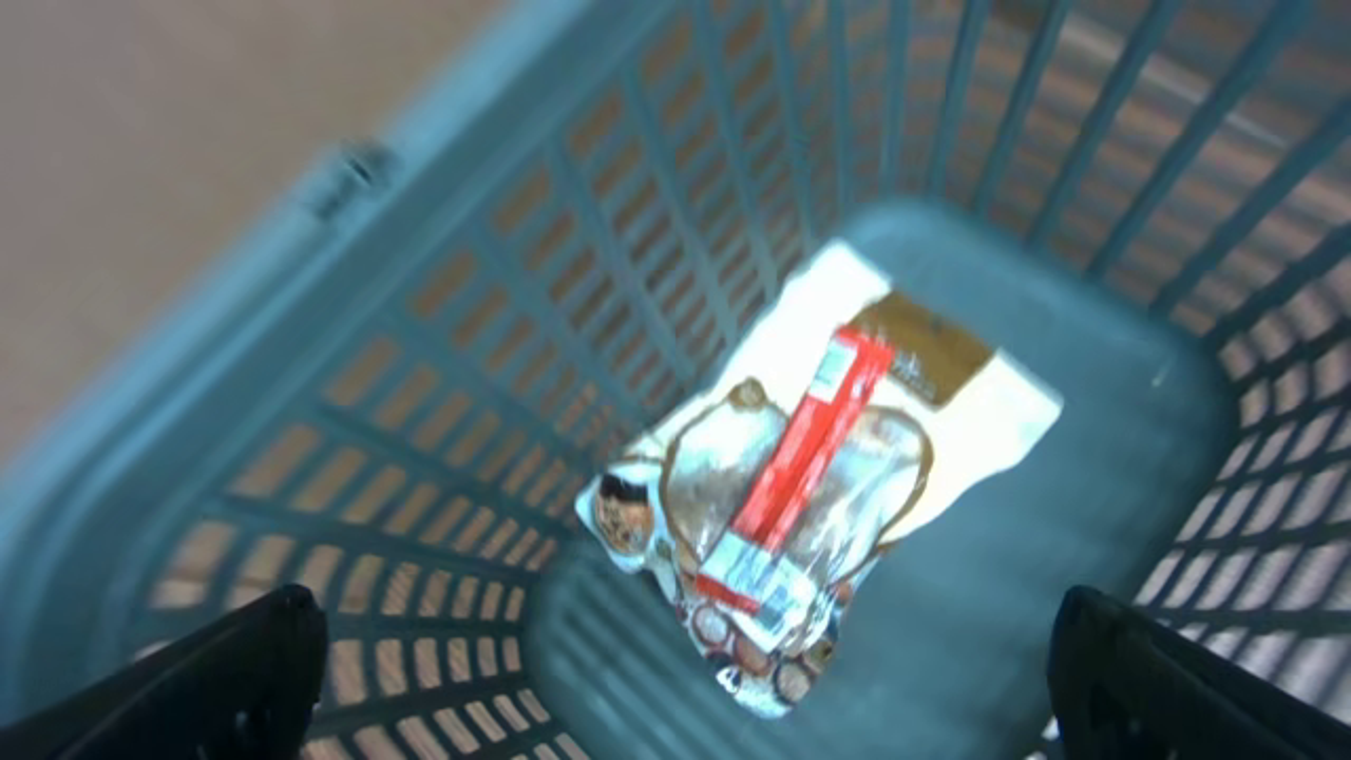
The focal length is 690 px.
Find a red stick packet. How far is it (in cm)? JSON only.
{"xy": [744, 577], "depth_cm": 33.7}
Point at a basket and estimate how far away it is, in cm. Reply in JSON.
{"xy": [495, 288], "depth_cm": 23.8}
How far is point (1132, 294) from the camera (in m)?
0.354
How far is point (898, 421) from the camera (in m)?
0.361
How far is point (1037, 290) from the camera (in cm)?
38.5
